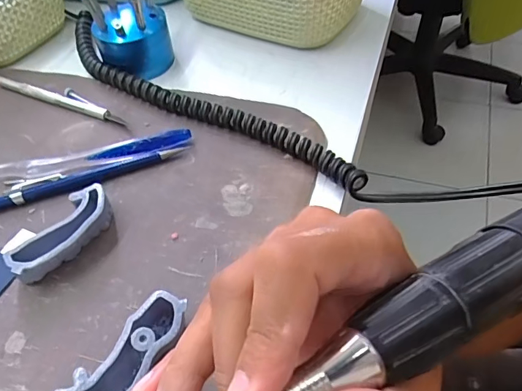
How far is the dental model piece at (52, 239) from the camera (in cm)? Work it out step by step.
Opposite edges: (14, 276), (106, 196)
Physical size ≈ 6.9 cm
Size in the image = √((106 - 14)² + (276 - 196)²) = 122 px
Focal length ≈ 440 px
Distance = focal length · physical size / size in the image = 440 · 6.9 / 122 = 24.9 cm
